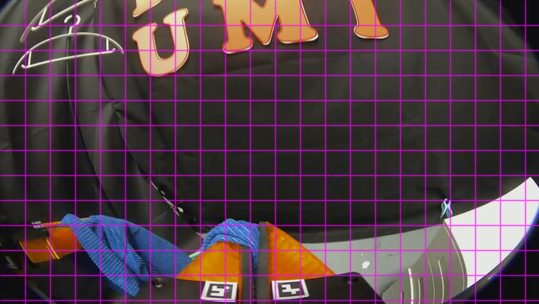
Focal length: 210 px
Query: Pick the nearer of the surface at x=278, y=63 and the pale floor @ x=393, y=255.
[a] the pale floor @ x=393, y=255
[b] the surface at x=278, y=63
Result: [b] the surface at x=278, y=63
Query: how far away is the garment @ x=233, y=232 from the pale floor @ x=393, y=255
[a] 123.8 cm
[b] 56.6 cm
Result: [a] 123.8 cm
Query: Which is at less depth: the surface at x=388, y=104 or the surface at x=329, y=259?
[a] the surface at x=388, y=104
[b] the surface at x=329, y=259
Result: [a] the surface at x=388, y=104
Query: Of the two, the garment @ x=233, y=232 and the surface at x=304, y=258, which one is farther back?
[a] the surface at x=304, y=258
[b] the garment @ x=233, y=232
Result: [b] the garment @ x=233, y=232
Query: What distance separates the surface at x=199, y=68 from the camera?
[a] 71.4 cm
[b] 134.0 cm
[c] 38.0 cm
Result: [a] 71.4 cm
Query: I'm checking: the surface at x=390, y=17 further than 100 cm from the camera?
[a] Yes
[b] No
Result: [b] No
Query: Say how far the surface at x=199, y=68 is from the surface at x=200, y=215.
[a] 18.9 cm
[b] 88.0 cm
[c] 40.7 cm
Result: [b] 88.0 cm
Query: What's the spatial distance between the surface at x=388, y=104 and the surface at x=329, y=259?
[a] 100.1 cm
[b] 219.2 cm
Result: [a] 100.1 cm
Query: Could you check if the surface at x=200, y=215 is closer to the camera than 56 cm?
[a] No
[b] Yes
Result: [a] No
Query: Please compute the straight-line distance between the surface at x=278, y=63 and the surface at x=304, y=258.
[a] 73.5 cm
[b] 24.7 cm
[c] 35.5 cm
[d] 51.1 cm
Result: [a] 73.5 cm
